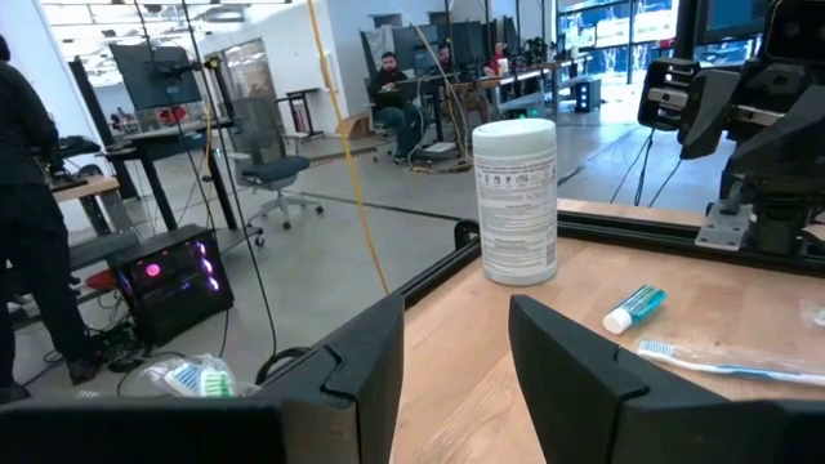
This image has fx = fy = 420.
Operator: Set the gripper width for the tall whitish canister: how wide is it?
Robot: 3.9 in
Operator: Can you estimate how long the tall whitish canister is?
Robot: 8.6 in
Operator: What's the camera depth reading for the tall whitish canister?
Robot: 19.8 in
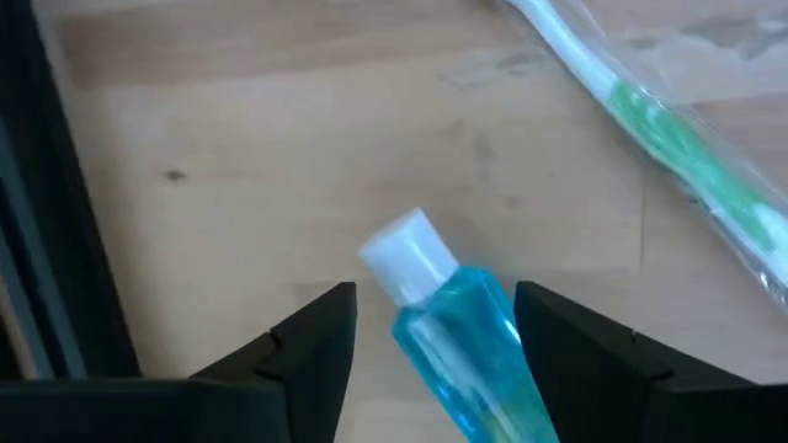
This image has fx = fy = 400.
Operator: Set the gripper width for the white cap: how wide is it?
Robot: 1.0 in
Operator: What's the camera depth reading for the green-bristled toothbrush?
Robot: 4.2 in
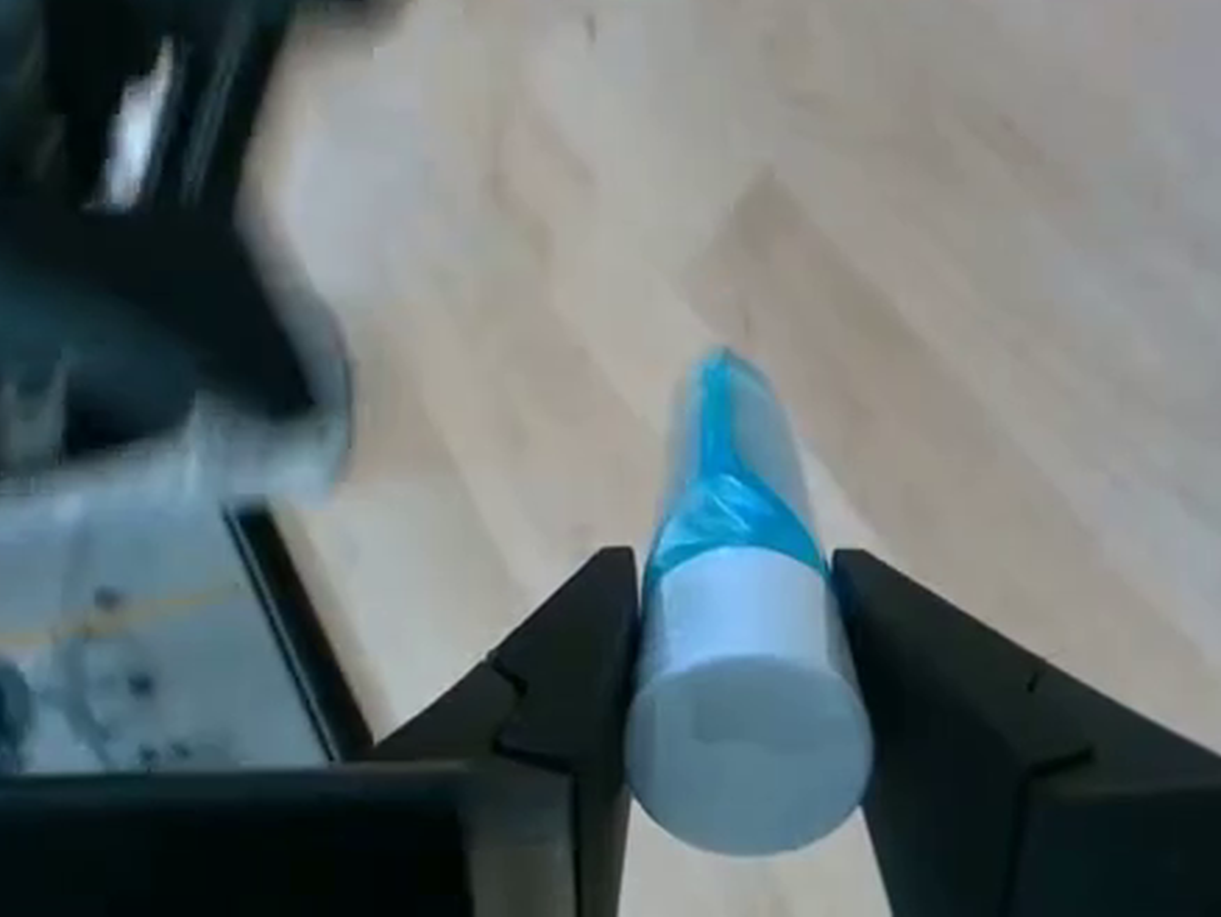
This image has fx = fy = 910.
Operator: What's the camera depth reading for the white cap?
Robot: 3.0 in
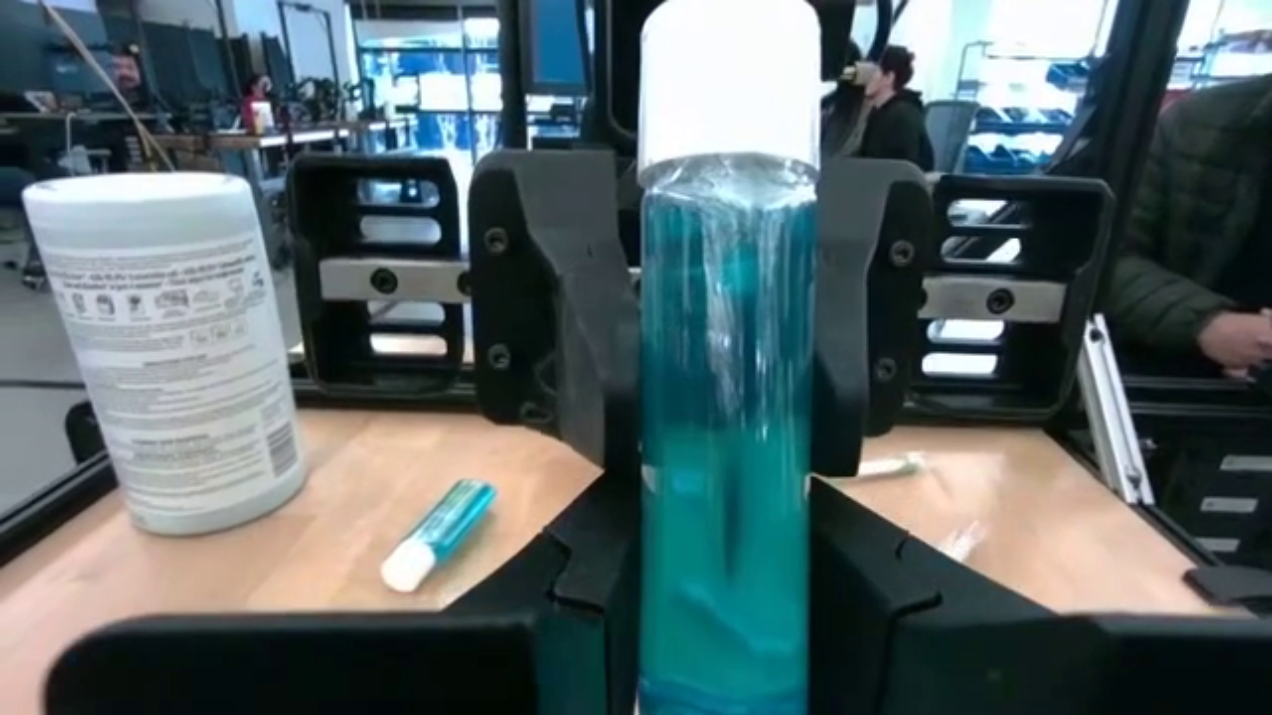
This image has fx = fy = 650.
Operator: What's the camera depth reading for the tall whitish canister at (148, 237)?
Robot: 13.3 in
